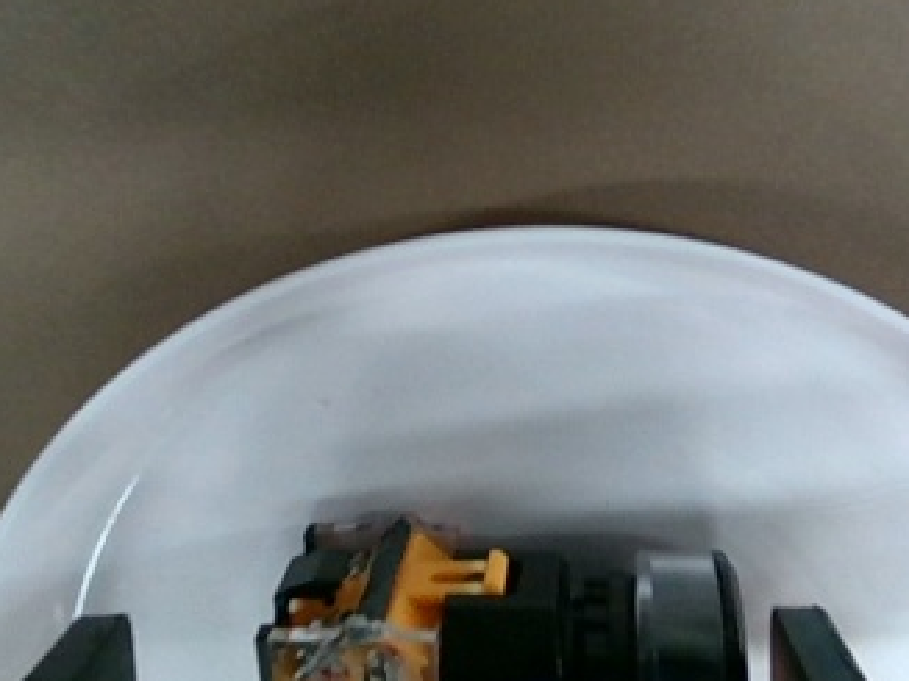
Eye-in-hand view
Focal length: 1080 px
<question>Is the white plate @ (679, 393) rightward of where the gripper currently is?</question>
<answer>Yes.</answer>
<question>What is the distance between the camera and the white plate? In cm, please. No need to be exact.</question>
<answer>16</answer>
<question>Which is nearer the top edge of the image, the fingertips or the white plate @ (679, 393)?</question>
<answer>The white plate @ (679, 393).</answer>
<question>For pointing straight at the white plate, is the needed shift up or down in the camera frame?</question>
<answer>up</answer>
